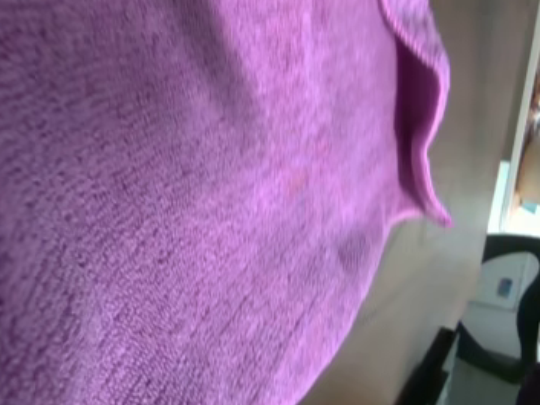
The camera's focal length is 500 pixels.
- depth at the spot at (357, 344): 29 cm.
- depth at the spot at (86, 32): 9 cm.
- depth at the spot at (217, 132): 13 cm.
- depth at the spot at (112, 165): 10 cm.
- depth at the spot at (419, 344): 47 cm.
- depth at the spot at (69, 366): 9 cm.
